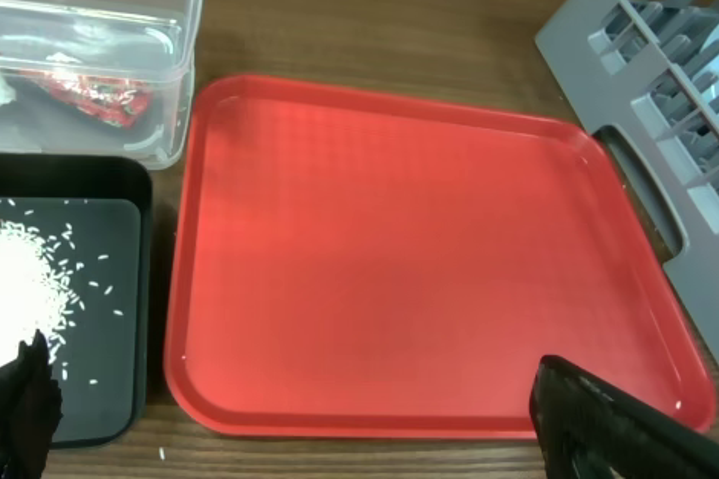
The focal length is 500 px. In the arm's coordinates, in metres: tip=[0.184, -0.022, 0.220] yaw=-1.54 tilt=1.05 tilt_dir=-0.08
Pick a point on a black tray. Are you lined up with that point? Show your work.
Black tray: at (84, 190)
Spot straight below the gripper: (214, 478)
Gap right in the picture ≈ -0.111 m
Gap up in the picture ≈ 0.183 m
Picture right, in the arm's axes = (cos(yaw), sin(yaw)) = (cos(-1.54), sin(-1.54)) = (0.031, -1.000)
Picture up, in the arm's axes = (-sin(yaw), cos(yaw)) = (1.000, 0.031)
Move = gap right × picture right + gap up × picture up = -0.111 × (0.031, -1.000) + 0.183 × (1.000, 0.031) = (0.180, 0.117) m
Target = tip + move = (0.184, -0.022) + (0.180, 0.117) = (0.364, 0.095) m
Length of the move = √(0.180² + 0.117²) = 0.215 m
Lined up (within 0.02 m)? 0.215 ≥ 0.02, so no
